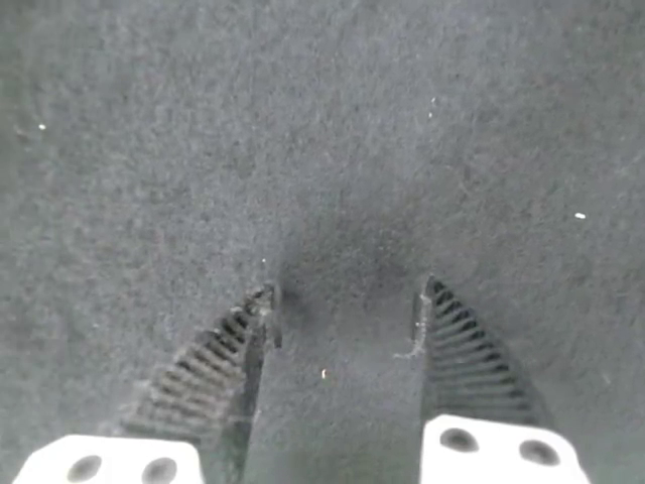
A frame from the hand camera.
Along the camera's viewing axis, the point at <433, 154> is 11.8 centimetres out.
Looking at the point at <605, 313> and the point at <35, 91>, the camera sits closer to the point at <35, 91>.
As for the point at <222, 377> and the point at <39, 269>, the farther away is the point at <39, 269>.
From where the picture was taken, the point at <96, 110> is about 10.9 centimetres away.
Taking depth into account, the point at <35, 91> and the point at <39, 269> are 4.4 centimetres apart.
